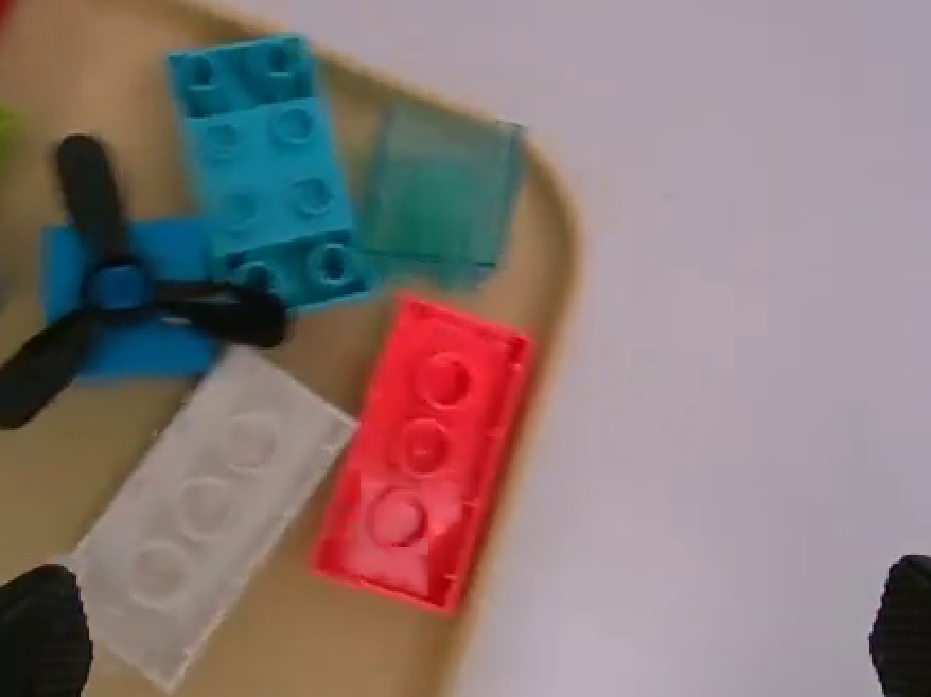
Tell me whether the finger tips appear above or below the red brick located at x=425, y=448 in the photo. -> below
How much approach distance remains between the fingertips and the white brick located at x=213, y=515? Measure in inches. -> 2.6 inches
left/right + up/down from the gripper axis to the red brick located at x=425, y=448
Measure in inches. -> 0.5 inches left, then 1.5 inches down
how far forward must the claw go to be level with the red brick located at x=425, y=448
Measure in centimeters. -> 8.3 centimeters
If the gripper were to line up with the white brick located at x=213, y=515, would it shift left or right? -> left
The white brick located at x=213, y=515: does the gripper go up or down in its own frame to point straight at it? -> down
